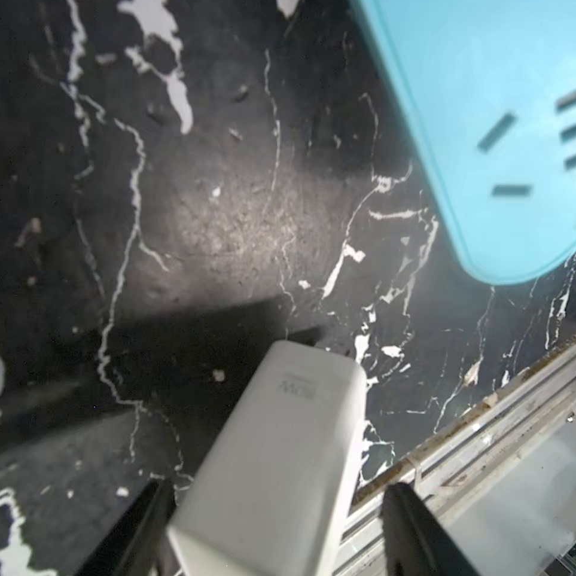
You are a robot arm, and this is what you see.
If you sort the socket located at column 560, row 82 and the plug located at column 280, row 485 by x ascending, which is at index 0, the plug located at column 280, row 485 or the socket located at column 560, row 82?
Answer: the plug
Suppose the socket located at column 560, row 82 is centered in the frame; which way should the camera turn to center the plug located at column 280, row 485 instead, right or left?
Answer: left
